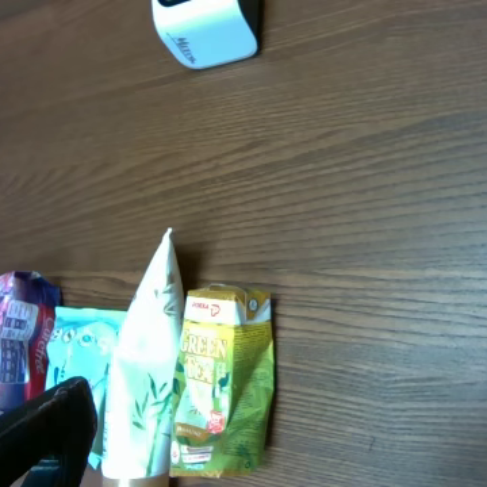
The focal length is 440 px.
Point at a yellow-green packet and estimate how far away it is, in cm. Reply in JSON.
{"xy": [225, 363], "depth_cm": 30.5}
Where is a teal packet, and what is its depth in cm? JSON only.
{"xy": [84, 338], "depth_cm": 38.1}
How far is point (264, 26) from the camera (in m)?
0.435
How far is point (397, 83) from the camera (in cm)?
36.2
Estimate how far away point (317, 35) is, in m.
0.407
